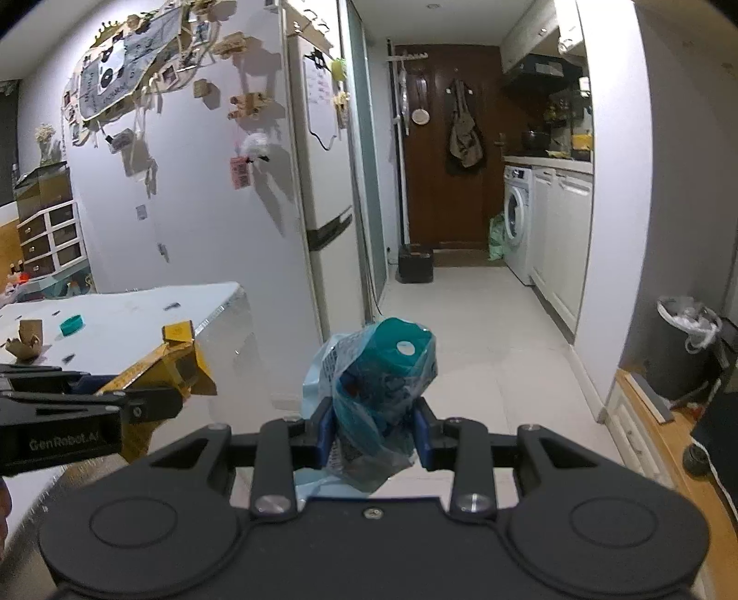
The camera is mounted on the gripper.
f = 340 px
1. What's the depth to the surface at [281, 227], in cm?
Looks like 102.0 centimetres.
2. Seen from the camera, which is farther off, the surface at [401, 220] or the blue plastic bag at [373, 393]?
Probably the surface at [401, 220].
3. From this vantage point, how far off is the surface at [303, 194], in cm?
Roughly 99.6 centimetres from the viewpoint.
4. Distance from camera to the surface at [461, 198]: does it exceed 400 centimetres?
no
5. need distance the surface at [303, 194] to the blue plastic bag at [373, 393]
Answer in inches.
I get 38.8 inches.
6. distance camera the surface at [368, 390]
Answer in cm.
Estimated at 13.2 centimetres.
